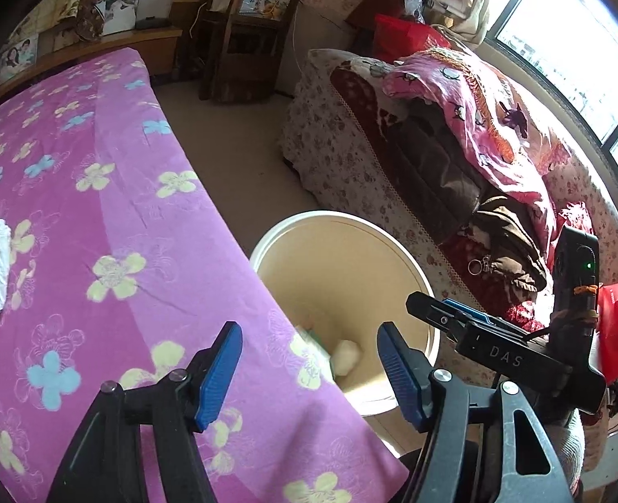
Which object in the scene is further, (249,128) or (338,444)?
(249,128)

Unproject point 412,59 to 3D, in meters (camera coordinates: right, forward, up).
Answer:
(0.253, 0.442, 0.475)

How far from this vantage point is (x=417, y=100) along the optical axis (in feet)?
1.43

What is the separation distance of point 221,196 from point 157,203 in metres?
0.65

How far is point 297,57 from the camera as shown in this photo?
113.9 centimetres

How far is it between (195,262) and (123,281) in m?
0.05

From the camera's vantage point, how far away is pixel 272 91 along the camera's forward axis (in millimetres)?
1228

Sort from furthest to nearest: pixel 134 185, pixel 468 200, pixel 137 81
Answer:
pixel 468 200 > pixel 137 81 > pixel 134 185

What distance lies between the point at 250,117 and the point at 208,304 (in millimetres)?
1223

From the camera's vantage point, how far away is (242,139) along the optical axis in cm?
97.8

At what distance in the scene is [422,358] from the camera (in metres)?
0.08

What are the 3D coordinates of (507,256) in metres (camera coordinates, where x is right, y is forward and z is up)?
(0.424, 0.414, -0.005)

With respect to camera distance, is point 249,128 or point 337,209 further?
point 249,128

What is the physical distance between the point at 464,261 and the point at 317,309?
0.34 m

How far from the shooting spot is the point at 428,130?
44.5cm

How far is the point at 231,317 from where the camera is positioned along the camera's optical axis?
0.14 m

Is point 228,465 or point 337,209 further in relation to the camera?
point 337,209

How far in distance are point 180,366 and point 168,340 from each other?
0.02m

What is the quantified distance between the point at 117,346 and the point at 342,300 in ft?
1.36

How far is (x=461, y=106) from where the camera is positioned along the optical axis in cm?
39.3

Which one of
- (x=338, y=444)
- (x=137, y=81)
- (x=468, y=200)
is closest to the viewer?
(x=338, y=444)

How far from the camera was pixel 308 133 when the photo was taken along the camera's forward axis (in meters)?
0.77

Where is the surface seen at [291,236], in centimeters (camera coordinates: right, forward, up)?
(-2.2, 32.7, 2.0)
